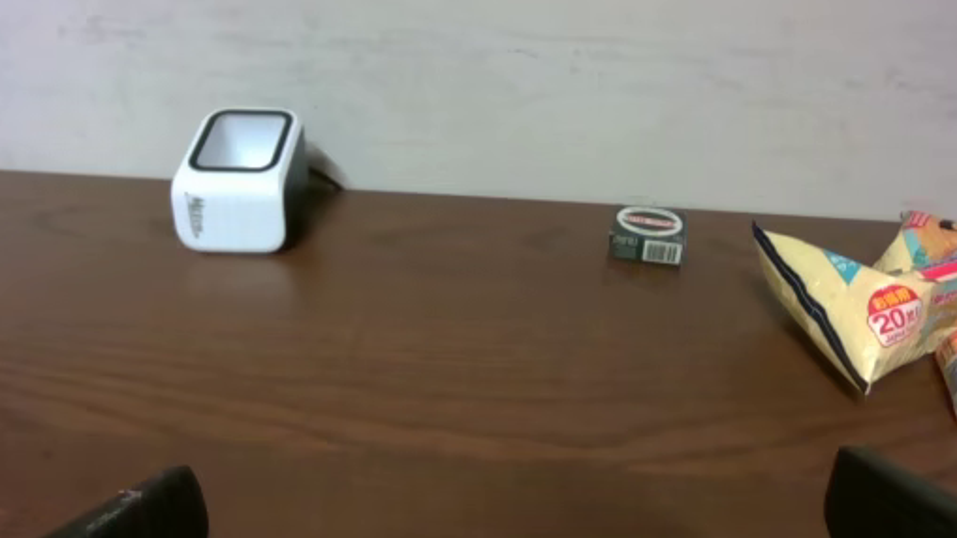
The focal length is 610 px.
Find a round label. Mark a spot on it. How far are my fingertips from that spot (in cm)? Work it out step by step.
Where the fingertips would meet: at (500, 515), depth ≈ 9.5 cm
Round label: at (894, 305), depth ≈ 36.3 cm
Ahead = object depth - fingertip depth = 36.3 - 9.5 = 26.8 cm
Right of the fingertips ≈ 23.5 cm
Down from the fingertips ≈ -2.6 cm
Total distance = √(ahead² + right² + down²) = √(26.8² + 23.5² + (-2.6)²) = 35.7 cm
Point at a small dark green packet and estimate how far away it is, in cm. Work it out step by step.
Pixel: (647, 236)
Opposite edges: (610, 229), (684, 239)
Size in pixels = √((684 - 610)² + (239 - 229)²) = 75 px
Physical size ≈ 6.2 cm
Distance = focal length · physical size / size in pixels = 610 · 6.2 / 75 = 50.4 cm
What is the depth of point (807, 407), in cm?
36.7
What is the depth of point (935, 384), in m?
0.391
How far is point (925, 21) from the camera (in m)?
0.530
